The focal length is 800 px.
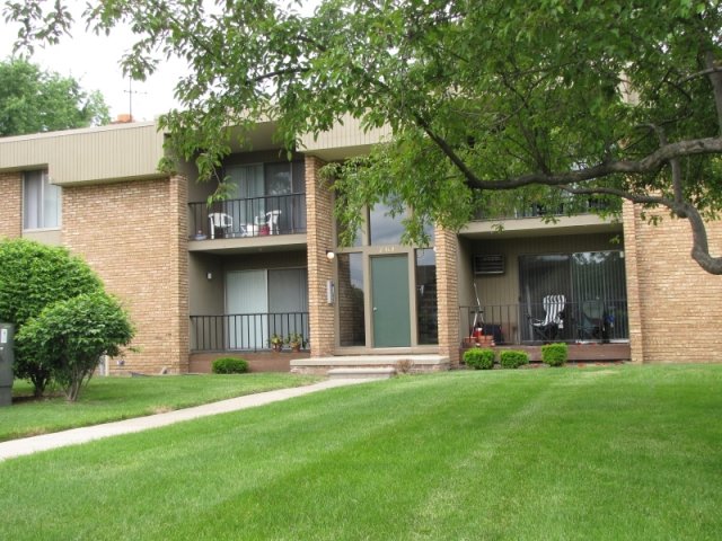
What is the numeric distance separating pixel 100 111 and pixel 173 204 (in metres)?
26.0

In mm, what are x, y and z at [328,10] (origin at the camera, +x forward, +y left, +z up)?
(6863, 277, 2240)

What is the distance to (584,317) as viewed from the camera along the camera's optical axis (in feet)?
56.0

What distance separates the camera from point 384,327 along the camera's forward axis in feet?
58.4

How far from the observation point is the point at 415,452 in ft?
21.9

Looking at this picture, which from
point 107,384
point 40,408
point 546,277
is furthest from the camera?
point 546,277

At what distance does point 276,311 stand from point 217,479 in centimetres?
1355

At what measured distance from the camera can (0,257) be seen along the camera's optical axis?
12.1 meters

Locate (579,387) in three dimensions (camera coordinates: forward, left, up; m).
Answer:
(11.24, -3.08, -1.65)

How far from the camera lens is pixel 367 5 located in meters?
6.84

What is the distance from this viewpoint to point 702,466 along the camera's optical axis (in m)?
5.90

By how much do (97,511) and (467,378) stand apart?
8.86 m

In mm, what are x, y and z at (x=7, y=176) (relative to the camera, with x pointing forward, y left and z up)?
(20219, 8974, 2390)

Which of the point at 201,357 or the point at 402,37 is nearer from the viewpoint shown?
the point at 402,37

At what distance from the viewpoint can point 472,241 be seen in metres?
18.4

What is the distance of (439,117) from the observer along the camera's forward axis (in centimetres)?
756

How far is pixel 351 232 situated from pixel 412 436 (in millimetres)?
2714

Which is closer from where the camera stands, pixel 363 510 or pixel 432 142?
pixel 363 510

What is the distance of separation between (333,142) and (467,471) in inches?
462

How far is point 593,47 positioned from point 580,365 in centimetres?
1103

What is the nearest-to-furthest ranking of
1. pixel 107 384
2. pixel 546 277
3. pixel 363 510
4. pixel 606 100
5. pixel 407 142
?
1. pixel 363 510
2. pixel 606 100
3. pixel 407 142
4. pixel 107 384
5. pixel 546 277

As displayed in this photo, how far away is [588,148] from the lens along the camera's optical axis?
8.17 m

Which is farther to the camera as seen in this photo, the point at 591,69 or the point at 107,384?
the point at 107,384
